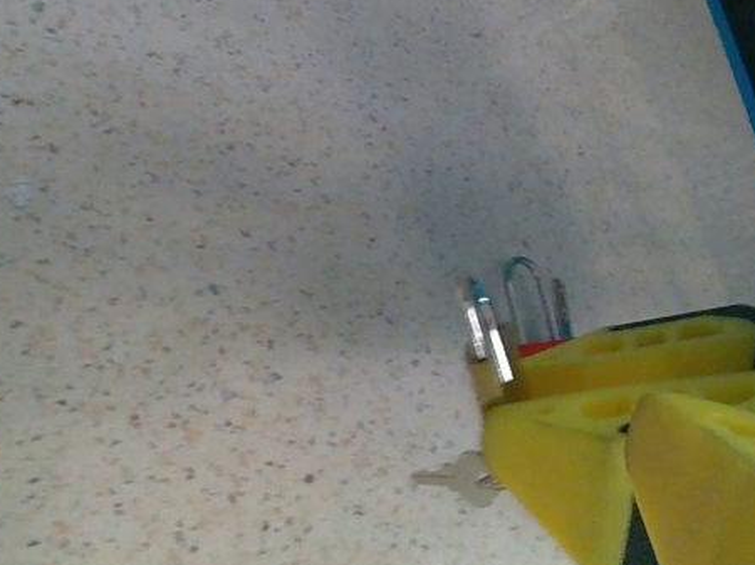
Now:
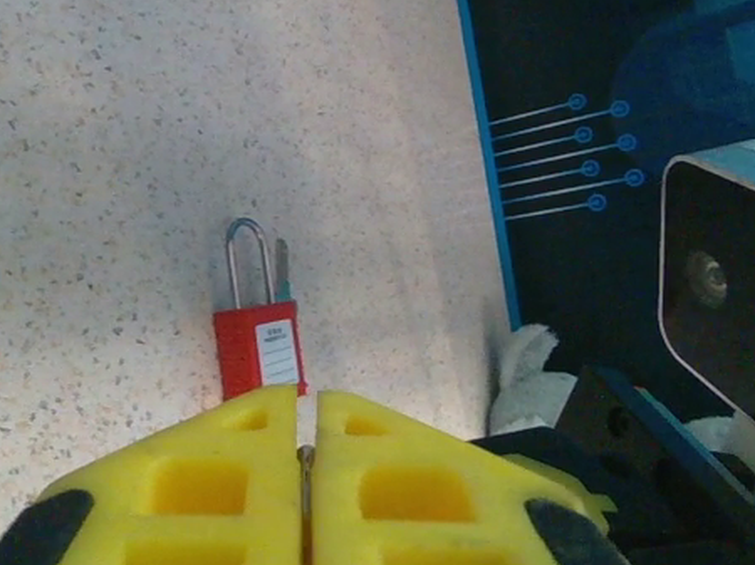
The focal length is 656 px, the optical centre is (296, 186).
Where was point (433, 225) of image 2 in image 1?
[722, 263]
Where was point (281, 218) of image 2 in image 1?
[553, 258]
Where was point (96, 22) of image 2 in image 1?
[369, 90]
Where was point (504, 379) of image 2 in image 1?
out of view
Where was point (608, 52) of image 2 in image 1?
out of view
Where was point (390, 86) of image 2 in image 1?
[650, 119]
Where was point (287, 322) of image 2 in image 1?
hidden
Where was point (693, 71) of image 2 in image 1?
out of view
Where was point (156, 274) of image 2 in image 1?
[443, 310]
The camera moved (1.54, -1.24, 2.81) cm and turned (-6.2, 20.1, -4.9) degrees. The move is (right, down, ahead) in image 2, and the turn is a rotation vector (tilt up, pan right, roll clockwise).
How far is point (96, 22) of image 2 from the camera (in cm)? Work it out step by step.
Match in image 1: (369, 90)
Lens distortion: small
With the camera's turn undone = (369, 90) rotated by (6.2, -20.1, 4.9) degrees = (146, 9)
Parallax in x = 146 - 96 = 50 px
Pixels from centre = 146 - 296 = -150 px
Depth = (focal length * move right - pixels from centre * move ahead) / parallax = (656 * 1.54 - (-150) * 2.81) / 50 = (1010.24 - (-421.5)) / 50 = 1431.74 / 50 = 28.6 cm
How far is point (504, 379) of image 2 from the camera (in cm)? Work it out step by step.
Match in image 1: out of view, so can't triangulate
Estimated depth ~ 55.3 cm
